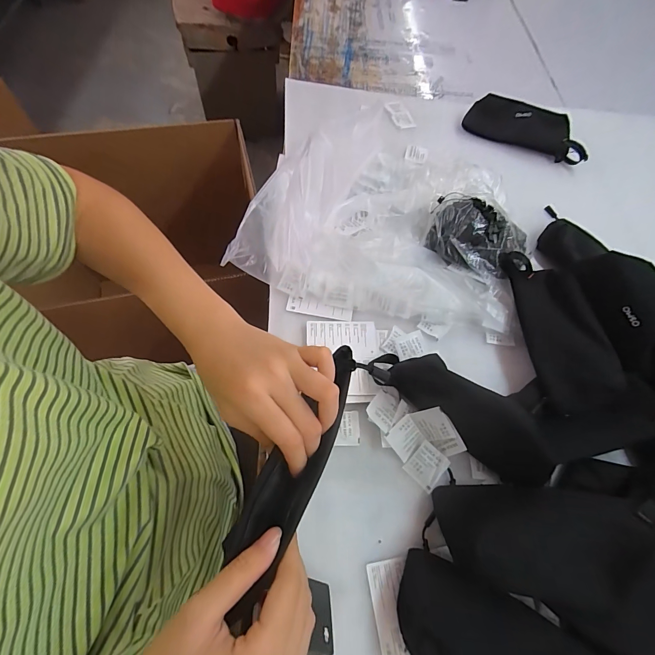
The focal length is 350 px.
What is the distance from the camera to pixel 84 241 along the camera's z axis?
299mm

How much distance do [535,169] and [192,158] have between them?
34.75 inches

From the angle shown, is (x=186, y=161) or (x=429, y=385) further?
(x=186, y=161)

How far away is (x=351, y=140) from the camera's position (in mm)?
546

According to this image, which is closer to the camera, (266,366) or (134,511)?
(266,366)

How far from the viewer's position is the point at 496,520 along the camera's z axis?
30.9 centimetres

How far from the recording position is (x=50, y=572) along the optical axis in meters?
0.222

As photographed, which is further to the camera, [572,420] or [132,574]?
[572,420]

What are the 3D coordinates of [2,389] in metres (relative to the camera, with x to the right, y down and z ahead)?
(-0.182, 0.035, 0.194)

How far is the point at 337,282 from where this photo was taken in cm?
45.8

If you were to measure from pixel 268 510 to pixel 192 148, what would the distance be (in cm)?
104.0

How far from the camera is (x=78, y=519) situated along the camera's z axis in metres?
0.245

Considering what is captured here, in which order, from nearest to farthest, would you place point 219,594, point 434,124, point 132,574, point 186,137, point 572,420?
point 219,594 < point 132,574 < point 572,420 < point 434,124 < point 186,137

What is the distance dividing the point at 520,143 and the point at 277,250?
54.2cm

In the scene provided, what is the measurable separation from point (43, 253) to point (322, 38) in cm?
82.6

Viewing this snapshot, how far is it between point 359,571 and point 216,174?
106.1 centimetres

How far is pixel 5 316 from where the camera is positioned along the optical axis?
0.230 m

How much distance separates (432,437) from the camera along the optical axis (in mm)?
393

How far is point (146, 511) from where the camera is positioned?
27.5 cm

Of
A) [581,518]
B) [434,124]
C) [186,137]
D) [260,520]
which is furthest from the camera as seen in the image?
[186,137]

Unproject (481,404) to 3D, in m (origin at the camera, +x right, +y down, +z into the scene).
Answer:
(0.155, 0.078, 0.348)

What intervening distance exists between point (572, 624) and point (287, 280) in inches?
18.10

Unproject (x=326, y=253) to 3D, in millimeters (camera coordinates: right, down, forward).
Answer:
(-2, -95, 441)
